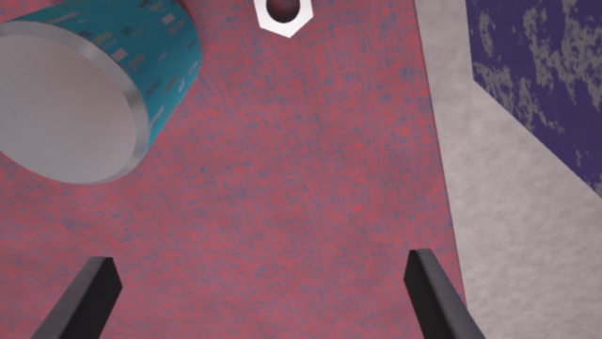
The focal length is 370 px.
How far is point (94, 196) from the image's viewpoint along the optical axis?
0.314 m

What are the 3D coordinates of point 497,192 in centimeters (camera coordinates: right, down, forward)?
(79.0, 9.3, 149.2)

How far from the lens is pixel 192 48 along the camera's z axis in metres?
0.221

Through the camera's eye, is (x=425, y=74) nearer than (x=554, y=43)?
Yes

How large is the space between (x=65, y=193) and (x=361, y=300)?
299 mm

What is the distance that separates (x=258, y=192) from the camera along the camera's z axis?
0.312 meters

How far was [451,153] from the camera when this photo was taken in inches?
54.77

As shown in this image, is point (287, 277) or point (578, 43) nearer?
point (287, 277)

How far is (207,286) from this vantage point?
37.9 cm

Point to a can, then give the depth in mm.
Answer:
(92,85), 145 mm

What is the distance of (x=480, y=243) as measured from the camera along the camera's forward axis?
165.0 centimetres

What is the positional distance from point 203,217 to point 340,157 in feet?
0.433

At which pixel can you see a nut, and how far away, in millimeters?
(283, 23), 221 millimeters

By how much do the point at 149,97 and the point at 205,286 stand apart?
0.269m

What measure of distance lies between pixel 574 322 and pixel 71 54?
2.547m

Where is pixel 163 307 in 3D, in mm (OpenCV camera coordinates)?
(-148, 148, 398)

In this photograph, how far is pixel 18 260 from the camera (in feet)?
1.174

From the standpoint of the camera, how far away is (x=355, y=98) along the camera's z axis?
0.869 ft

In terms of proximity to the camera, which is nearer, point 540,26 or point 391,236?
point 391,236
